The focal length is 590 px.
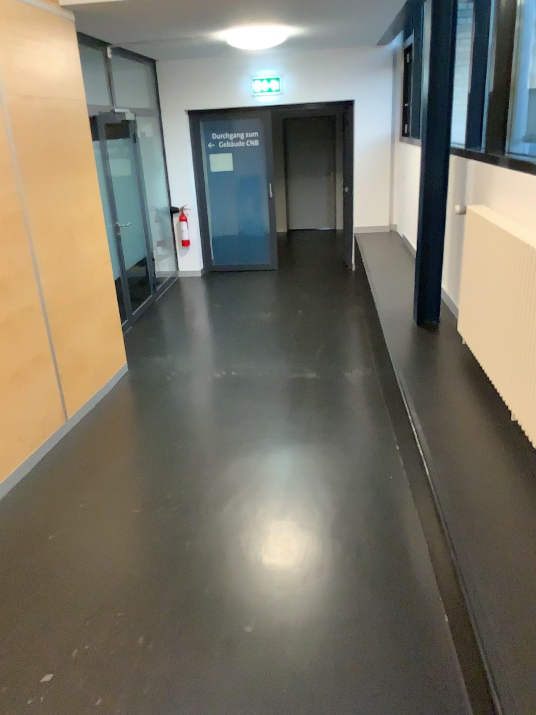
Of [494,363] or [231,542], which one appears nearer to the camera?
[231,542]

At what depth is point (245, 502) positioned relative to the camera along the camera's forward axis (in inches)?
111

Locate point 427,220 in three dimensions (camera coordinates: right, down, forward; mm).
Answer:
(1126, -906, 4156)

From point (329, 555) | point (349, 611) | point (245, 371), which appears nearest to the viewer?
point (349, 611)

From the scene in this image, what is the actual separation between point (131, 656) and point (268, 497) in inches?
41.8

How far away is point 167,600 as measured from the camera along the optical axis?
2.18 m

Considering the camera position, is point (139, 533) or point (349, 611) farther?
point (139, 533)

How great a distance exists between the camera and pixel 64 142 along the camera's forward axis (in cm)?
375

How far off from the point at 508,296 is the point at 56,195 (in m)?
2.69

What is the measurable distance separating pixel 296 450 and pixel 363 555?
1.02m

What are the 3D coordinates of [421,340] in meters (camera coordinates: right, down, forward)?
(0.98, -0.06, 3.75)

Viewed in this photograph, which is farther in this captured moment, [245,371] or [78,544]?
[245,371]

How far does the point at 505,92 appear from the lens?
11.0 ft

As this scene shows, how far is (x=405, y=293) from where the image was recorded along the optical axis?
195 inches

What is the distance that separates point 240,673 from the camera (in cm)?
184

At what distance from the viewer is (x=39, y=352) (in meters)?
3.36

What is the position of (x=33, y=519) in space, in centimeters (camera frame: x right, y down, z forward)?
(-108, 79, 275)

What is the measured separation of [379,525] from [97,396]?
7.84ft

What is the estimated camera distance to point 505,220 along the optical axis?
281 centimetres

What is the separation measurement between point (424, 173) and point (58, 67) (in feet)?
8.26

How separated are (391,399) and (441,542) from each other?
193cm

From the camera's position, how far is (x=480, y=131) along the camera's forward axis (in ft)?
11.7

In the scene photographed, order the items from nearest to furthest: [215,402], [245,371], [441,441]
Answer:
[441,441] → [215,402] → [245,371]
